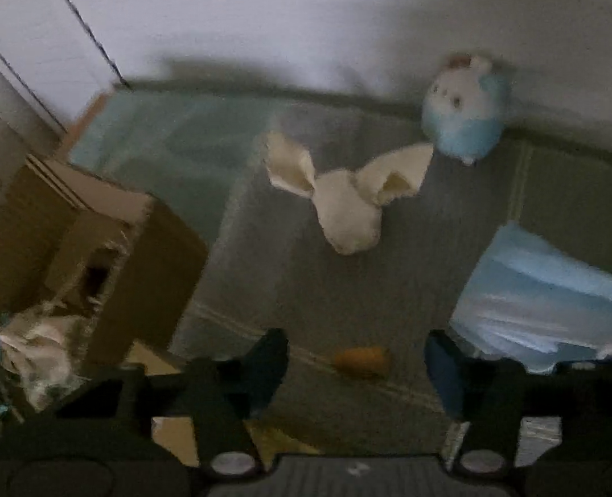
### In this picture, how far from the camera is the spot at (218, 286)?
The z-distance from the camera to the spot at (218, 286) is 23.0 centimeters.

### How far from the camera would you say the spot at (304, 366) is?
The spot at (304, 366) lies at roughly 19.9 centimeters from the camera.

### Between the spot at (490, 343) and the spot at (50, 316), what's closest to the camera?
Of the two, the spot at (490, 343) and the spot at (50, 316), the one nearest the camera is the spot at (490, 343).

### Looking at this photo, would you say the spot at (258, 202) is nearer to the camera than the spot at (580, 361)? Return a boolean.
false

### Tell me the distance between the spot at (490, 343) and the spot at (304, 366).
The segment joining the spot at (490, 343) and the spot at (304, 366) has a length of 8.7 centimeters.

### Estimate the true distance between the spot at (505, 1) and the spot at (258, 202).
A straight line from the spot at (505, 1) to the spot at (258, 202) would be 17.2 centimeters long.

